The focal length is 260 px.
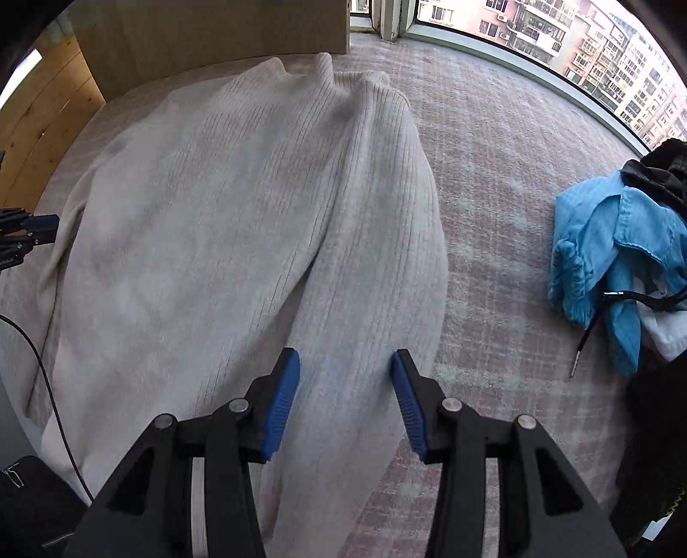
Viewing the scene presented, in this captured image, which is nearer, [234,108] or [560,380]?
[560,380]

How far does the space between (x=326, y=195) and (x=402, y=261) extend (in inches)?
2.26

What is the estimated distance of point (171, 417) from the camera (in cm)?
6.5

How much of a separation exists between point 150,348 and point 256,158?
0.148 m

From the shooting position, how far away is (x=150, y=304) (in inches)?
5.37

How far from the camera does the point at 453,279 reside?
14.9 cm

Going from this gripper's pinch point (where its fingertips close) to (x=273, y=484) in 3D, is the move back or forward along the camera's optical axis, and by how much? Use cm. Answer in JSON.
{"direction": "back", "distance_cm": 2.4}

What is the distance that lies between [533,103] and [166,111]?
446mm

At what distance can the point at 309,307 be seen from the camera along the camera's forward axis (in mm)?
125

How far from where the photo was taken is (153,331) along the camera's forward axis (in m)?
0.133

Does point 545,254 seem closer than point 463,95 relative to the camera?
Yes

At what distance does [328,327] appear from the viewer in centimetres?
12.1

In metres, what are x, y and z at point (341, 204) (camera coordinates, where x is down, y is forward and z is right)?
(-0.044, 0.137, -0.002)

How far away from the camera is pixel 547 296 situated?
14.2 centimetres

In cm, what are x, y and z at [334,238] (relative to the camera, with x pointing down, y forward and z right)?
(-2.4, 13.3, -0.5)

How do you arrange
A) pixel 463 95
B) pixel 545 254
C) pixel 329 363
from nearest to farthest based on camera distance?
1. pixel 329 363
2. pixel 545 254
3. pixel 463 95

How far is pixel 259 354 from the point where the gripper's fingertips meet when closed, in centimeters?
4.5

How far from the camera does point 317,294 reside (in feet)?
0.414

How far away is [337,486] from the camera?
10.5 centimetres

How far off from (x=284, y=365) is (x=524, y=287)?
0.153m

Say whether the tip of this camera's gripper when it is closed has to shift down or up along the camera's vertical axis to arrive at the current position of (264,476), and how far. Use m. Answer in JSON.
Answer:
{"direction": "down", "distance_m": 0.063}

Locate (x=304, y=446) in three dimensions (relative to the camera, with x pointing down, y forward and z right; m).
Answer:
(0.075, 0.106, -0.019)

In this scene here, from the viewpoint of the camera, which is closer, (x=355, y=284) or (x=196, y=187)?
(x=355, y=284)

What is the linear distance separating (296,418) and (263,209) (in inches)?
4.70

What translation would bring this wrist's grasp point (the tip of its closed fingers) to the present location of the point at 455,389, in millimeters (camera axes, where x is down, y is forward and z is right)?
(22, 2, 61)

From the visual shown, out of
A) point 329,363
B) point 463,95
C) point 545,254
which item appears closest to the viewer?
point 329,363

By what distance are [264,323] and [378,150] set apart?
121 millimetres
